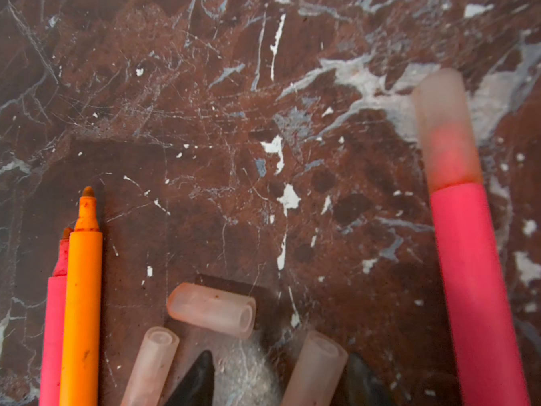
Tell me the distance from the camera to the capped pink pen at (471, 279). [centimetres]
Approximately 7.7 cm.

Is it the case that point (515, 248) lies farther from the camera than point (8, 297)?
no

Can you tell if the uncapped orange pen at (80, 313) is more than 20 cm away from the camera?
no

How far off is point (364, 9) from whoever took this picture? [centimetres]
11.7 cm.

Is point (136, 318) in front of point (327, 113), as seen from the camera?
no

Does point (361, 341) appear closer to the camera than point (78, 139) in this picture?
yes

